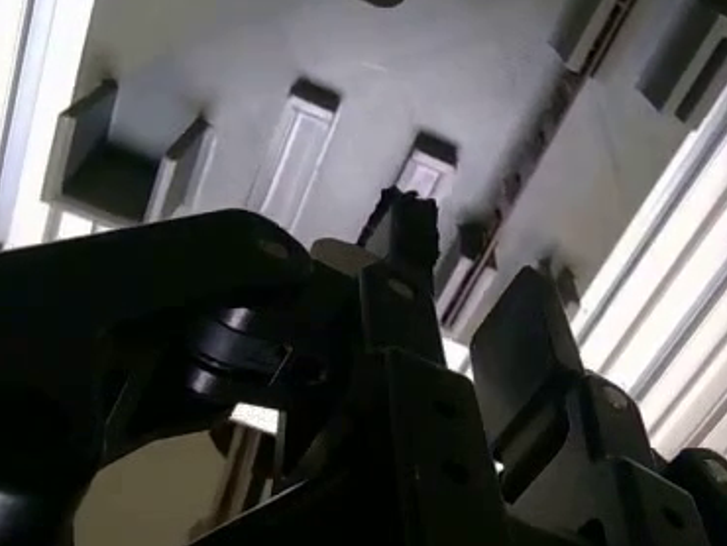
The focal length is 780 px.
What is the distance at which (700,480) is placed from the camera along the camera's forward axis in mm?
105

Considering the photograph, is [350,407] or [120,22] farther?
[120,22]

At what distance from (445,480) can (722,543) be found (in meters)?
0.049

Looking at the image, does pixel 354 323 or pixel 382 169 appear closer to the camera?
pixel 354 323

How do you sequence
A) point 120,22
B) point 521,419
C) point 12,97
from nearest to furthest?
point 521,419 → point 120,22 → point 12,97

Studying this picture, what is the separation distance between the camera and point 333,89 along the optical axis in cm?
27.7

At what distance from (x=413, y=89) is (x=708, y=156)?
115 millimetres

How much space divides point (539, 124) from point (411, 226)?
0.156m

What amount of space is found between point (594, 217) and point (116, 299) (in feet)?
0.775

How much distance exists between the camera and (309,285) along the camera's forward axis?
11.0cm

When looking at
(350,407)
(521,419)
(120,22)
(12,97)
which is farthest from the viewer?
(12,97)

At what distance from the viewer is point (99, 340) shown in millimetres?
81

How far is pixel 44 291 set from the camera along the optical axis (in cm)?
8.4

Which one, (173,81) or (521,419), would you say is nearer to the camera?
(521,419)

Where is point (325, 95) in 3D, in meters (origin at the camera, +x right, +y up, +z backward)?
(-0.013, 0.062, -0.278)

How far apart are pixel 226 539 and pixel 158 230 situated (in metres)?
0.043

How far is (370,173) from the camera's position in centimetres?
29.0

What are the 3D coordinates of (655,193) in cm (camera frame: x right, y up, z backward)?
(11.3, 3.1, -29.4)

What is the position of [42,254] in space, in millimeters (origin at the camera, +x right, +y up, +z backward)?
(-35, 2, -89)

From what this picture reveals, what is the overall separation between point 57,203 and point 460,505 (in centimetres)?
22.8

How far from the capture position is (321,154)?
28.5cm

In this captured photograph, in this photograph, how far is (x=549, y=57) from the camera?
10.48 inches

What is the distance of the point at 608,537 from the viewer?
3.49 inches
